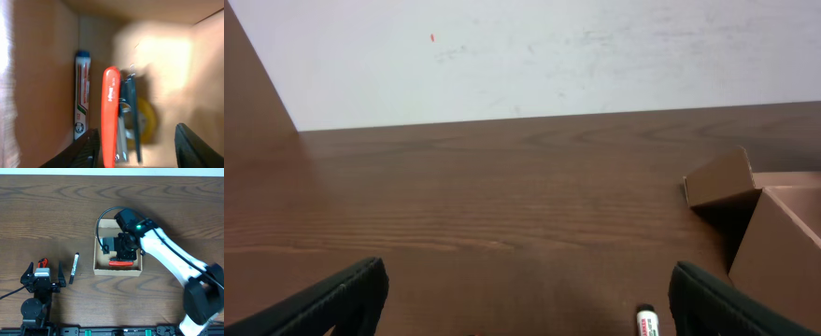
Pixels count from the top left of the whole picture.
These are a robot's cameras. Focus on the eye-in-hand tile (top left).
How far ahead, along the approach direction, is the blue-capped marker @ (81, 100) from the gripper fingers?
2.9 inches
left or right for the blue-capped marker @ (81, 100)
left
